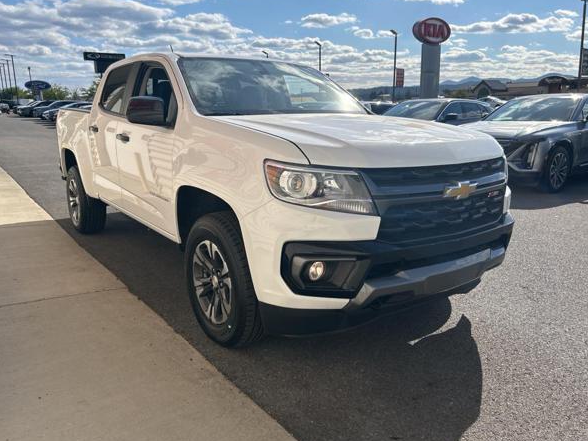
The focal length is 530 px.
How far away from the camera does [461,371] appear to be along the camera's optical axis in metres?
3.14

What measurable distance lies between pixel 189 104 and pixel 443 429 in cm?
253

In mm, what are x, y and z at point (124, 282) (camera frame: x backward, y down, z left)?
(-4547, 530, 1449)

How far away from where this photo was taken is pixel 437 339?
3534 millimetres

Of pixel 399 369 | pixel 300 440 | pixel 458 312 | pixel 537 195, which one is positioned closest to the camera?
pixel 300 440

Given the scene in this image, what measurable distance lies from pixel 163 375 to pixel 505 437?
1.81m

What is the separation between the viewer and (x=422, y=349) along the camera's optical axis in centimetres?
340

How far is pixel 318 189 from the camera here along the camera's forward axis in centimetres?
271

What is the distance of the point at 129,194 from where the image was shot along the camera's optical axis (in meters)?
4.53

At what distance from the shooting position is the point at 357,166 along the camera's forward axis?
8.92 feet

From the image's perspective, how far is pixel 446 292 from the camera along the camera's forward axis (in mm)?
3045

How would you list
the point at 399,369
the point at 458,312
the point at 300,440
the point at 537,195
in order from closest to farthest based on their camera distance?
1. the point at 300,440
2. the point at 399,369
3. the point at 458,312
4. the point at 537,195

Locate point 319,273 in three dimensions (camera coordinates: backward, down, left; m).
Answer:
(-2.71, 0.27, -0.13)

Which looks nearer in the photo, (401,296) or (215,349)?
(401,296)

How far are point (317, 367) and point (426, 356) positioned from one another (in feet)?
2.27

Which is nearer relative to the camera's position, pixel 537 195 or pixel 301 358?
pixel 301 358

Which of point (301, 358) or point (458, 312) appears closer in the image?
point (301, 358)

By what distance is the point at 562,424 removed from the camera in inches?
104

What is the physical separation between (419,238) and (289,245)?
28.1 inches

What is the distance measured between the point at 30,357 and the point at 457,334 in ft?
8.92

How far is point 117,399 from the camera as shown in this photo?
2.79m

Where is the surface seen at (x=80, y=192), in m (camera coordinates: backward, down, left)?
(-5.87, -0.31, 2.36)

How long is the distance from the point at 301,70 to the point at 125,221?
3.24m
